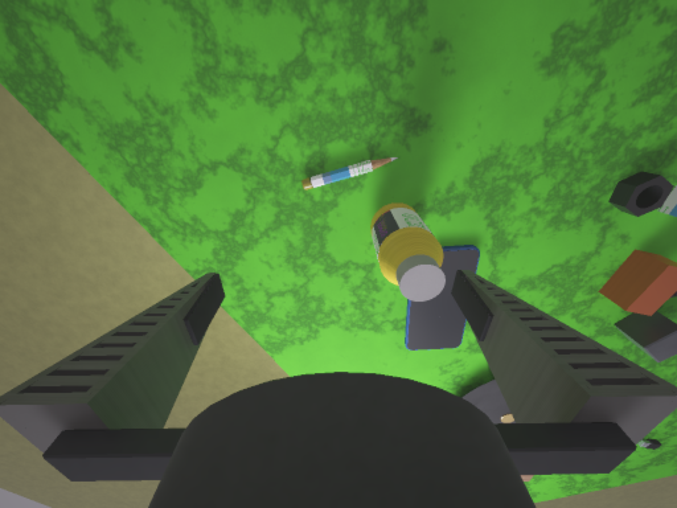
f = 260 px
Between the USB stick @ (649, 443) and the bottle @ (407, 252), which is at greater depth? Answer in a sentence.
Comparing the USB stick @ (649, 443) with the bottle @ (407, 252), the object at greater depth is the USB stick.
What depth would a depth sensor at the camera report for the point at (187, 128)? Answer in a sentence.
The camera sees the point at (187, 128) at a depth of 8.6 in.
Along the viewing direction, how far away is the phone @ (442, 311)? Tell me briefly.
The phone @ (442, 311) sits 11.9 in from the camera.
camera to the block @ (641, 282) distance pls
Tell me briefly.
The block @ (641, 282) is at a depth of 10.3 in.
How far is the nut @ (647, 199) from me, looking through this camera? Answer in a sentence.
From the viewpoint of this photo, the nut @ (647, 199) is 9.4 in away.
